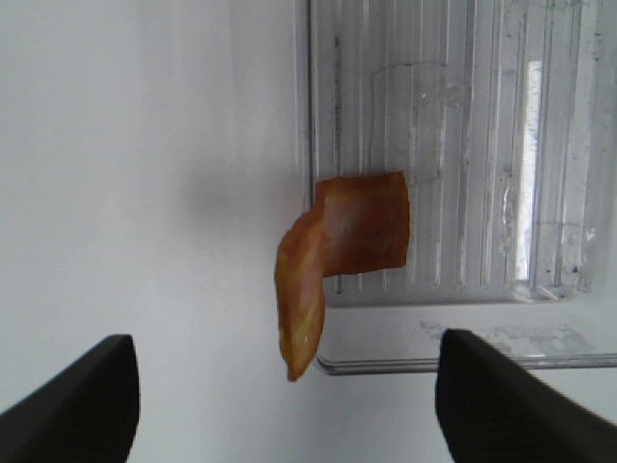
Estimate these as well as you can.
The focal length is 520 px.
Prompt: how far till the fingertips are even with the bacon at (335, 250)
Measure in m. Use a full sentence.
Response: The axial distance from the jaws to the bacon at (335, 250) is 0.108 m.

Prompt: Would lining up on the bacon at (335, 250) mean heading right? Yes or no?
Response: yes

